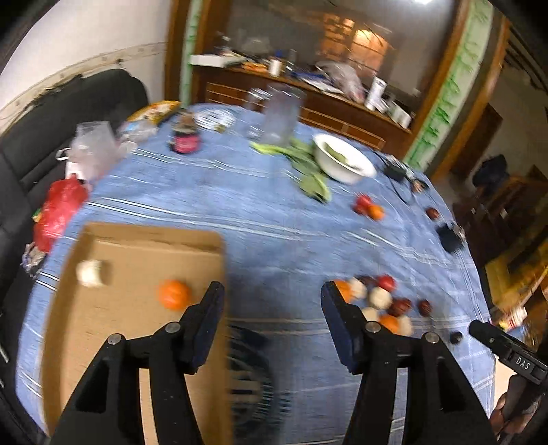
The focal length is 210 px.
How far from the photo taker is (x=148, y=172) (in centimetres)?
33.0

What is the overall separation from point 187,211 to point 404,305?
35.4cm

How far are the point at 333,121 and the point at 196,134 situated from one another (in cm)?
72.4

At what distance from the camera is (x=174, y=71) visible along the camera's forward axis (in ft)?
3.197

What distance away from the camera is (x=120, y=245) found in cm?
23.2

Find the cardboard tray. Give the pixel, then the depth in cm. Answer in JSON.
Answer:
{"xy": [137, 274], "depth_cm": 21.8}

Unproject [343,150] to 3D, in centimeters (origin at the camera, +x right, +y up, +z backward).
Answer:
(17.1, 19.6, -46.7)

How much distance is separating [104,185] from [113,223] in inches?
5.62

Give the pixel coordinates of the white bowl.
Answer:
(343,159)

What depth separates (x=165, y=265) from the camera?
0.237m

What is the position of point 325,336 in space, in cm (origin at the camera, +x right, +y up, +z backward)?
(6.4, -12.9, -22.7)

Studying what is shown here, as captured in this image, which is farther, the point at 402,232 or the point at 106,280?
the point at 402,232

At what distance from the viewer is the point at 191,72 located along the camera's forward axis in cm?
90.4

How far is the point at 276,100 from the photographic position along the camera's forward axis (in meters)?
0.375

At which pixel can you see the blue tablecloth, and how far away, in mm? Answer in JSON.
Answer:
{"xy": [260, 219], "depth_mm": 324}

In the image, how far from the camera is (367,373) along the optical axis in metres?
0.050

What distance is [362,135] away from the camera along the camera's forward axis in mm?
870

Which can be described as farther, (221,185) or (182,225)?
(221,185)

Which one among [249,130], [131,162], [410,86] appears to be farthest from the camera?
[410,86]

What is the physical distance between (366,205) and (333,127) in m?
0.666
